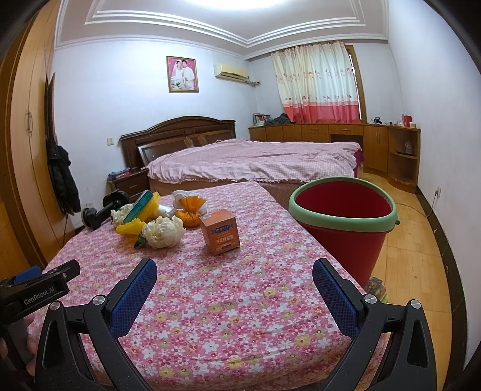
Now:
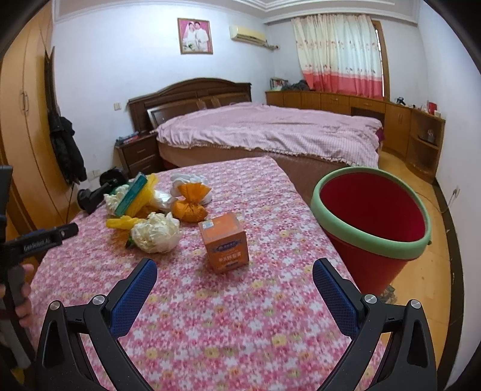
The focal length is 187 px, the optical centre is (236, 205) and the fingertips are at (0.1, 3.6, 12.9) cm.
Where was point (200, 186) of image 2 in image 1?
[197, 198]
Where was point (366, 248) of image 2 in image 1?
[336, 227]
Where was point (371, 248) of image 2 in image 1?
[341, 227]
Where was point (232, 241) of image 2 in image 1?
[225, 225]
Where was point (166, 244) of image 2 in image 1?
[173, 237]
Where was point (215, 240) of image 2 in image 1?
[213, 223]
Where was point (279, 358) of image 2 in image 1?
[272, 304]
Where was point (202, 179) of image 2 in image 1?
[198, 194]
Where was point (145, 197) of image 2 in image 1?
[151, 208]
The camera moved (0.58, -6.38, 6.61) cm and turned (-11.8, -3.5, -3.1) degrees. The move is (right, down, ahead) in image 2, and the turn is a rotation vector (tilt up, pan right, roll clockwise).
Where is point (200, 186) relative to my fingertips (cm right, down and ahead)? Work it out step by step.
Match in image 1: (197, 198)
Lens distortion: small
Without the rotation = (197, 198) rotated by (11.8, 3.5, 3.1) degrees = (209, 157)
Shift in y = 157 - 186 = -29 px
Pixels from centre = 157 - 205 = -48 px
Depth = (focal length × move down - pixels from centre × move ahead) / shift = (187 × (-6.38) - (-48) × 6.61) / (-29) = (-1193.06 - (-317.28)) / (-29) = -875.78 / (-29) = 30.2 cm
Right of the camera ≈ -5.9 cm
Down from the camera ≈ -3.2 cm
From the fingertips = (right, down, depth) - fingertips = (-5.9, -3.2, 30.2) - (0.1, 3.6, 12.9) = (-6.0, -6.8, 17.3) cm
Between the fingers? no
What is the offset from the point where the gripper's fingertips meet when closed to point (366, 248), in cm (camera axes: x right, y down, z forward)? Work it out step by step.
Match in image 1: (336, 227)
Lens distortion: too large to triangulate
Depth by eye ≈ 18.5 cm
Right of the camera ≈ 16.1 cm
Down from the camera ≈ 5.3 cm
From the fingertips = (right, down, depth) - fingertips = (16.1, 5.3, 18.5) - (0.1, 3.6, 12.9) = (16.0, 1.7, 5.6) cm
Between the fingers? no
